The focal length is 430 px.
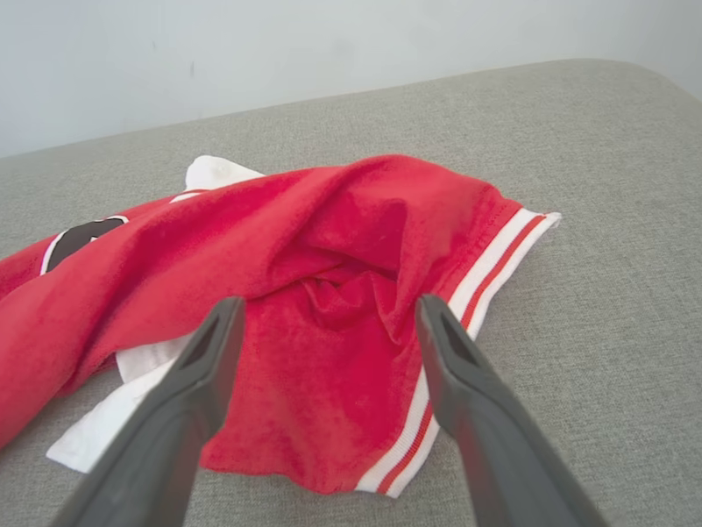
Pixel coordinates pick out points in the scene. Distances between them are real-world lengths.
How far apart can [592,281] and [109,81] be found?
584 millimetres

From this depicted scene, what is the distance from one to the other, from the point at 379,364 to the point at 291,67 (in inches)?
18.95

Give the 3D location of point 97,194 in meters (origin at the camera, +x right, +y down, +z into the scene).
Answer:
(-0.188, -0.051, 0.319)

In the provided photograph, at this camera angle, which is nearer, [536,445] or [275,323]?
[536,445]

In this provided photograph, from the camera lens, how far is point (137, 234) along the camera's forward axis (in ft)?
0.603

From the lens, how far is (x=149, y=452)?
65 millimetres

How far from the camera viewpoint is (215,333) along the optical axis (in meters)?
0.094

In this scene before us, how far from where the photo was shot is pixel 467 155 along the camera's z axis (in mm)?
304

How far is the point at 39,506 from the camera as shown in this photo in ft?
0.546

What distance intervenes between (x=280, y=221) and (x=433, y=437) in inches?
4.09

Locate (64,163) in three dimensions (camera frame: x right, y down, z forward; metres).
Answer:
(-0.251, -0.088, 0.376)

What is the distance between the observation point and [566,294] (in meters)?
0.213

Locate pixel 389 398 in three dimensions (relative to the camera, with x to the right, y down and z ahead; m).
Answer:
(0.016, 0.055, 0.172)

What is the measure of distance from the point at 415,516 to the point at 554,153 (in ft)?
0.819

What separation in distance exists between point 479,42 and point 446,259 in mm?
478

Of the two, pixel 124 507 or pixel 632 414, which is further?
pixel 632 414

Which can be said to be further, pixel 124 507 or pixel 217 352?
pixel 217 352

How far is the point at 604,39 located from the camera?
1.839 ft

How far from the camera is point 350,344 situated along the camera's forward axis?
0.186 meters

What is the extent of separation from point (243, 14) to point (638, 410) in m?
0.544

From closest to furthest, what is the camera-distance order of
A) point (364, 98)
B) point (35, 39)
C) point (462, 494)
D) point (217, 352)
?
point (217, 352) < point (462, 494) < point (364, 98) < point (35, 39)

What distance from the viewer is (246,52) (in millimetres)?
538

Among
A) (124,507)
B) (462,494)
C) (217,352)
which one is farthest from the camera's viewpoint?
(462,494)
